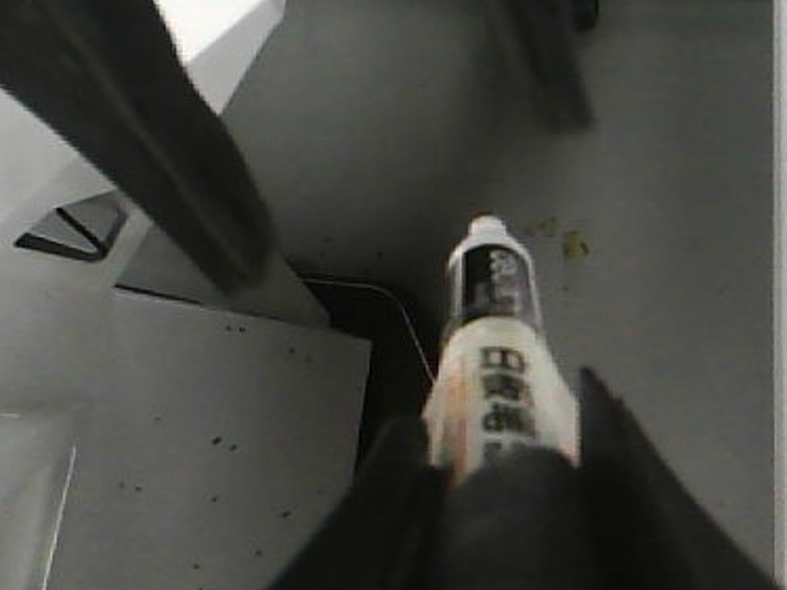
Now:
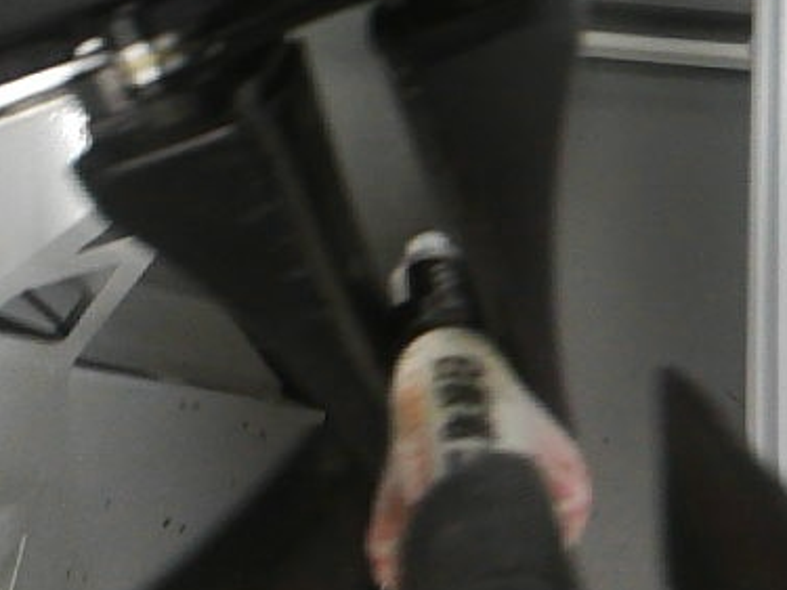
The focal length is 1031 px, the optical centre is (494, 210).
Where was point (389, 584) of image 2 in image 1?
moved
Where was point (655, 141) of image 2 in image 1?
[693, 64]
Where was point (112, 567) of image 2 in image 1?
[163, 480]
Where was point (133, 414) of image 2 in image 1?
[176, 334]
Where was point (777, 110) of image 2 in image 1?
out of view
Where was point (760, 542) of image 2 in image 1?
on the gripper
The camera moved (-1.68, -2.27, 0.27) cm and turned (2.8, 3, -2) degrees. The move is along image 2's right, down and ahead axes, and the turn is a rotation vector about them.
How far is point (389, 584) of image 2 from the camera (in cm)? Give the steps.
In image 1: it moved, so can't triangulate
Depth by eye ≈ 11.1 cm
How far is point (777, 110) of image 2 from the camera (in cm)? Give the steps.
In image 1: out of view, so can't triangulate
Depth by eye ≈ 52.2 cm
